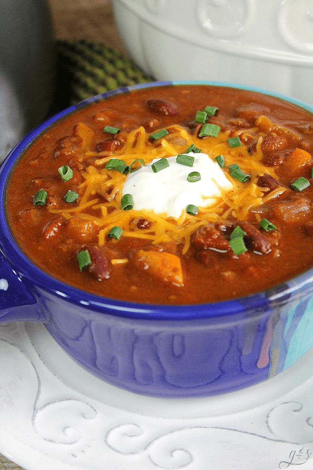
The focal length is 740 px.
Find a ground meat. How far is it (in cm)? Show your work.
Pixel: (211, 238)
Edges: (194, 234), (228, 243)
Span in the image = √((228 − 194)² + (243 − 234)²) = 35 px
Physical span ≈ 1.3 cm
Distance from the camera = focal length × physical span ÷ span in the image = 740 × 1.3 ÷ 35 = 27.5 cm
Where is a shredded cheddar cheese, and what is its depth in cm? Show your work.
Pixel: (169, 148)
Edges: (49, 210), (270, 169)
Span in the image = √((270 − 49)² + (210 − 169)²) = 225 px
Physical span ≈ 9.4 cm
Distance from the camera = focal length × physical span ÷ span in the image = 740 × 9.4 ÷ 225 = 30.9 cm
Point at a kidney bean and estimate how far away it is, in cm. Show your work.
Pixel: (254, 237)
Edges: (238, 221), (268, 252)
Span in the image = √((268 − 238)² + (252 − 221)²) = 43 px
Physical span ≈ 1.6 cm
Distance from the camera = focal length × physical span ÷ span in the image = 740 × 1.6 ÷ 43 = 27.5 cm
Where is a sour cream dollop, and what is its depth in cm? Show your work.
Pixel: (177, 186)
Edges: (122, 193), (227, 179)
Span in the image = √((227 − 122)² + (193 − 179)²) = 106 px
Physical span ≈ 4.4 cm
Distance from the camera = focal length × physical span ÷ span in the image = 740 × 4.4 ÷ 106 = 30.7 cm
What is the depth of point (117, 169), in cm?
32.2
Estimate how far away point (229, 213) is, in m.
0.296
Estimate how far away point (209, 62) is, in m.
0.408
